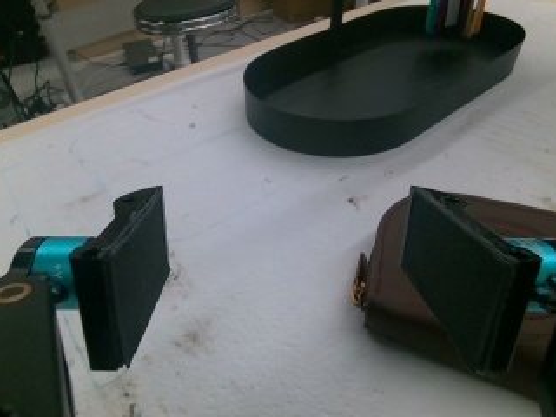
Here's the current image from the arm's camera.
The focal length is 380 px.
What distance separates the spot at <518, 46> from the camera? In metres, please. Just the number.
0.337
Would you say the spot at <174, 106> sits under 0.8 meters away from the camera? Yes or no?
Yes.
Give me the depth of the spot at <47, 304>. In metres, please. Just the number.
0.060
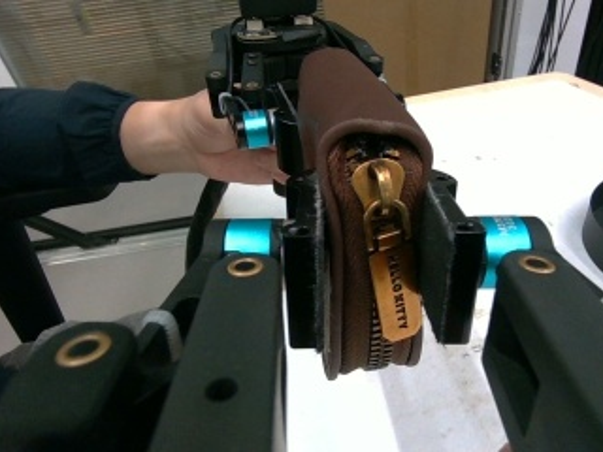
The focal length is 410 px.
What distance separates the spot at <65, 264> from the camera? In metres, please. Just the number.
1.602
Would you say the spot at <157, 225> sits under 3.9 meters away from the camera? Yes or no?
Yes.
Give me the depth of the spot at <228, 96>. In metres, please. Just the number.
0.181
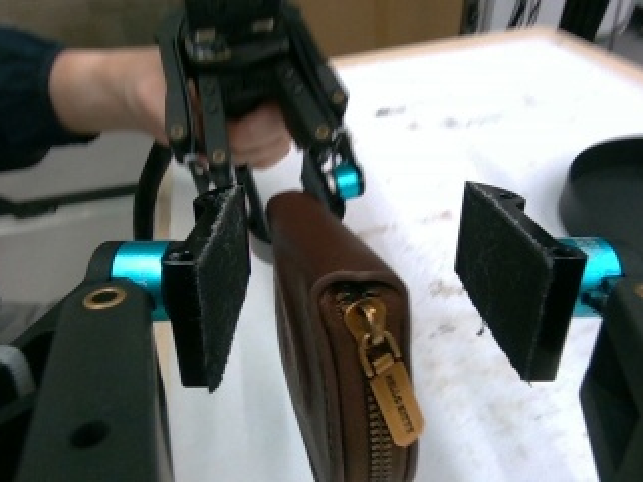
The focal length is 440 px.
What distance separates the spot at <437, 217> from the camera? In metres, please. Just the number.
0.332
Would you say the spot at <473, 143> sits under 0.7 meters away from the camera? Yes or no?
Yes.
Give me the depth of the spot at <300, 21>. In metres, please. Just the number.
0.212
